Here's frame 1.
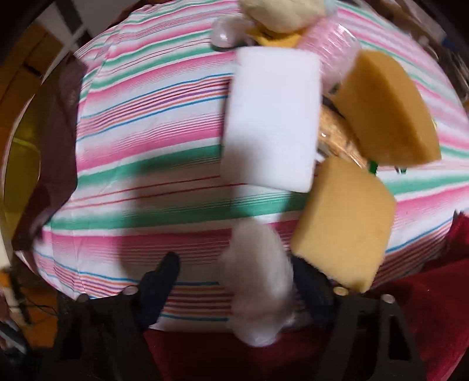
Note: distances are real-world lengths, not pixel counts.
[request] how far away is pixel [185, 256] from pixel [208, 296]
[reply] Roughly 0.036 metres.
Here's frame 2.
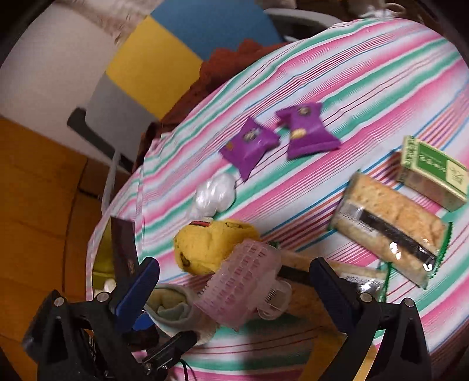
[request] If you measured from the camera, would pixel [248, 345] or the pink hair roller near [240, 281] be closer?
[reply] The pink hair roller near [240, 281] sits closer.
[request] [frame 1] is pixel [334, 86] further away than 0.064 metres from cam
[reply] yep
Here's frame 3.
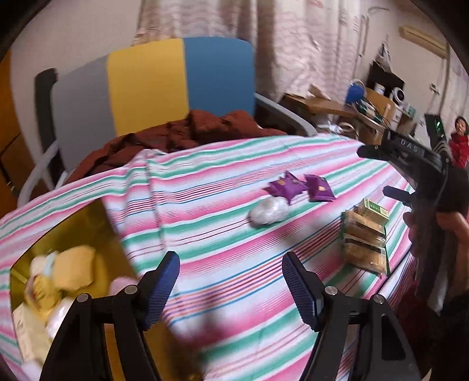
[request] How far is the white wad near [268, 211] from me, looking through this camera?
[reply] 0.266 metres from the camera.
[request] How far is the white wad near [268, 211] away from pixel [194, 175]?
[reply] About 0.166 metres apart.
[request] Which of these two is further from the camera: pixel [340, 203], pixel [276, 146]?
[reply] Pixel [276, 146] is further away.
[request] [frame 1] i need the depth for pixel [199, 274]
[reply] It's 0.127 metres away.
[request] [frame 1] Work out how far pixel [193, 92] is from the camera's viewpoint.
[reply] Roughly 0.142 metres.
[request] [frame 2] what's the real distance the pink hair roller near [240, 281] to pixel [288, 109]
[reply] The distance is about 0.175 metres.
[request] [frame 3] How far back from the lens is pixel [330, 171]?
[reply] That's 0.400 metres.
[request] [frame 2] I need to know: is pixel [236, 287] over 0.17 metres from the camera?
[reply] nope
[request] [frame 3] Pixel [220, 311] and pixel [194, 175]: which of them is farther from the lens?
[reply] Pixel [194, 175] lies farther out.
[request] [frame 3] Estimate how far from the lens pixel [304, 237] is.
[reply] That's 0.267 metres.
